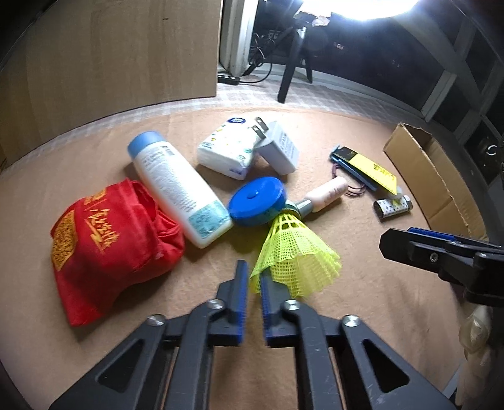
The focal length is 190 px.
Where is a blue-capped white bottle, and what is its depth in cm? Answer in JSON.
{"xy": [182, 194], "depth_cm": 14.9}
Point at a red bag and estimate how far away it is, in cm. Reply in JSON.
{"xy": [112, 241], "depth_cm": 10.2}
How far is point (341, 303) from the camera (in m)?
0.145
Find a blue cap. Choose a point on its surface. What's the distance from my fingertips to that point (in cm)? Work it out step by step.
Where the fingertips would meet: pixel (250, 263), depth ≈ 13.1 cm
Blue cap: pixel (256, 204), depth ≈ 15.3 cm
Ahead = object depth − fingertip depth = 15.3 − 13.1 = 2.2 cm
Right of the fingertips ≈ 0.4 cm
Down from the fingertips ≈ -4.2 cm
Distance = √(ahead² + right² + down²) = √(2.2² + 0.4² + (-4.2)²) = 4.8 cm
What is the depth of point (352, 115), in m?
0.337
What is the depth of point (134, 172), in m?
0.184
